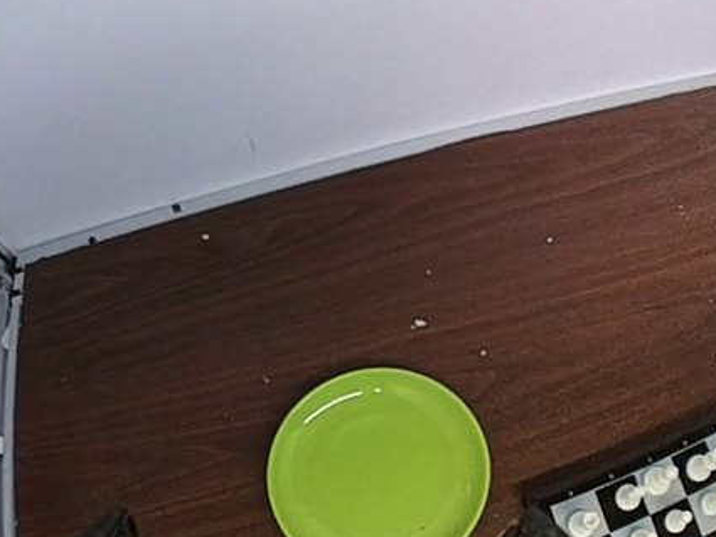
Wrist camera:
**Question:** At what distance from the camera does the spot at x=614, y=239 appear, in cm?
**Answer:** 46.9 cm

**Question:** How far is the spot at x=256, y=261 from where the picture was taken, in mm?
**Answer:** 496 mm

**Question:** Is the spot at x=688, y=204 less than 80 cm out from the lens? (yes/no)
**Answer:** Yes

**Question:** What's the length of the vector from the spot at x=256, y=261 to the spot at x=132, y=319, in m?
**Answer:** 0.124 m

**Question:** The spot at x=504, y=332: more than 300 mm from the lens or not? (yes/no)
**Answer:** Yes

